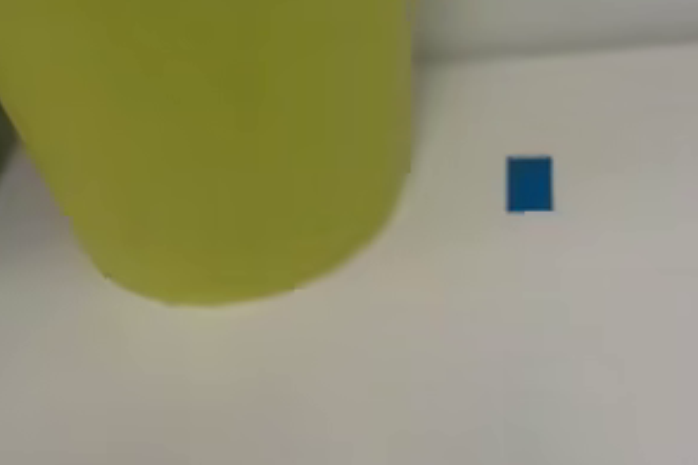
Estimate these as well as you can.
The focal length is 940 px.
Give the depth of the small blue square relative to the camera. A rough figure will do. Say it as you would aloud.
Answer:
Forty centimetres.
